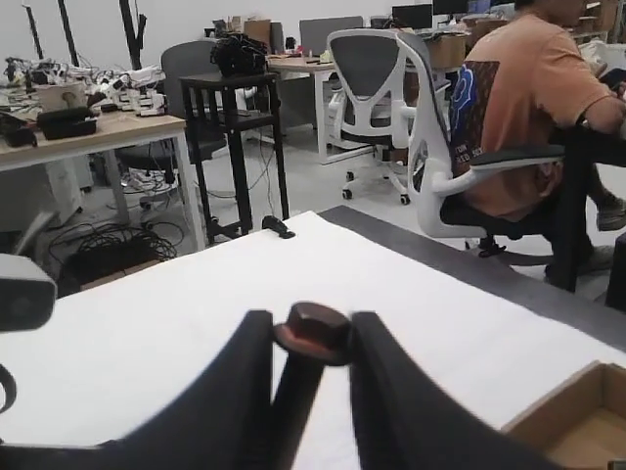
Between pixel (154, 87) and pixel (383, 184), the nearer to the camera turns out to be pixel (154, 87).
Between pixel (154, 87) and pixel (303, 325), the distance is 1.97 m.
Relative to the camera, pixel (155, 223) is deeper than pixel (4, 437) by 2.21 m.
The distance from the camera to pixel (104, 80) is 2.17 m.
Pixel (303, 325) has a depth from the camera of 0.12 m.
